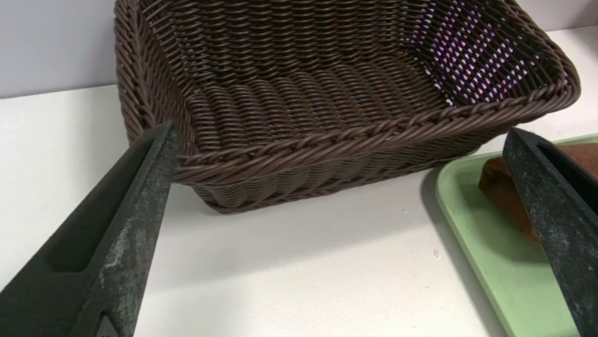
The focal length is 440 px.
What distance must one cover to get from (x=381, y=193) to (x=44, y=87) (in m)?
0.313

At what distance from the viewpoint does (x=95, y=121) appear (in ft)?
1.252

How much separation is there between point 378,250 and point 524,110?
134 millimetres

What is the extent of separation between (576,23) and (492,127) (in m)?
0.327

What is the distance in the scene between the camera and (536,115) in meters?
0.277

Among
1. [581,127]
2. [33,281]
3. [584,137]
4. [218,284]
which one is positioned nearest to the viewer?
[33,281]

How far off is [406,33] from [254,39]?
152 millimetres

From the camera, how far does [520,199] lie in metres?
0.304

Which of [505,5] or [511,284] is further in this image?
[505,5]

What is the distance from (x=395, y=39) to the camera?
16.77 inches

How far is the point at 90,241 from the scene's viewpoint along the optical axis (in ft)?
0.267

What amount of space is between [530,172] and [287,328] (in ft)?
0.680

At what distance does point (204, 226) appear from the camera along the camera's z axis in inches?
12.64

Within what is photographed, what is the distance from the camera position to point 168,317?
28.0 cm

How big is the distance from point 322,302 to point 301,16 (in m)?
0.239

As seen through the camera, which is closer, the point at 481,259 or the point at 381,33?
the point at 481,259

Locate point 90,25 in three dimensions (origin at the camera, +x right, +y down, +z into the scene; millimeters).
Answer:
(-173, -119, 361)

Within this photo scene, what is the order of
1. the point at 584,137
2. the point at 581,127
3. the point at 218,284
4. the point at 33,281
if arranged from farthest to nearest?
the point at 581,127 > the point at 584,137 > the point at 218,284 > the point at 33,281

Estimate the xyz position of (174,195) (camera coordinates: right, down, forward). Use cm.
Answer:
(-9.5, 2.0, 33.8)

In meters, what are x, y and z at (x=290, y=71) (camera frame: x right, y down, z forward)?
(-0.008, -0.092, 0.413)

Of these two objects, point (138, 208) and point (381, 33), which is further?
point (381, 33)

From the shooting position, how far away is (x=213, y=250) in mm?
310

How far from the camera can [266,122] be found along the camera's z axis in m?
0.370
